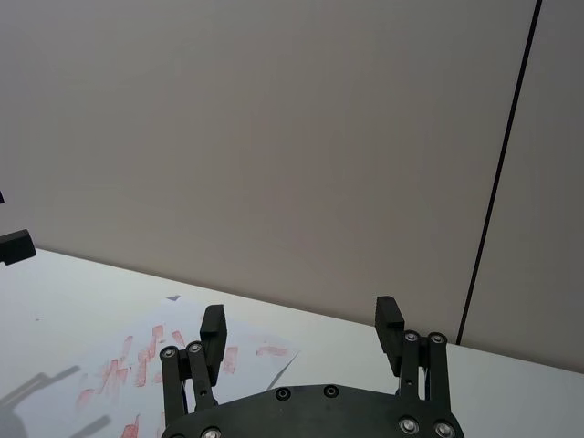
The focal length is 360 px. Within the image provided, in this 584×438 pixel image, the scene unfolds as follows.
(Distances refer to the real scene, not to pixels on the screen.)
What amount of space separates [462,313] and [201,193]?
0.356m

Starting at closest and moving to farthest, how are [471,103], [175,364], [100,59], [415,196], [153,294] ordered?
[175,364] < [471,103] < [415,196] < [100,59] < [153,294]

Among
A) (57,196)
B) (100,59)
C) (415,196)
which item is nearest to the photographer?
(415,196)

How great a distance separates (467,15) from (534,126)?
4.54 inches

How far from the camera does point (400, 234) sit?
1.338 ft

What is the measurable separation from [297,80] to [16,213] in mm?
558

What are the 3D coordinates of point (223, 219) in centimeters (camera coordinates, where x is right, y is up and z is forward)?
(-9.1, 0.0, 48.3)

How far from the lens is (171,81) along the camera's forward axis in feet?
1.412

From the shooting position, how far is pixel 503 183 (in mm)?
351

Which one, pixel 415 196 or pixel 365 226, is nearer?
pixel 415 196

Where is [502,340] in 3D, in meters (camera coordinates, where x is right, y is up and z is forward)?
(0.246, -0.141, 0.414)

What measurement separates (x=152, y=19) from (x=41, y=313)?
0.395 metres

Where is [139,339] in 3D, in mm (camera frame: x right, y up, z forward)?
(-181, -144, 427)

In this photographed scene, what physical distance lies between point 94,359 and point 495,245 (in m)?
0.452

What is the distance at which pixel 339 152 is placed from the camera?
39.6 cm

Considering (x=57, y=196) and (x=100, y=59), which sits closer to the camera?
(x=100, y=59)

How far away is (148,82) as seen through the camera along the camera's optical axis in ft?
1.445

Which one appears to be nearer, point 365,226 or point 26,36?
point 365,226

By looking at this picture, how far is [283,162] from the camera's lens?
42.3 cm

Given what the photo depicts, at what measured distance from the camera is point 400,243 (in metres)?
0.412

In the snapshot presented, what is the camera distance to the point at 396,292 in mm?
438

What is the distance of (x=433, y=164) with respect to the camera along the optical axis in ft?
1.204

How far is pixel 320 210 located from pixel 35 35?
1.441ft
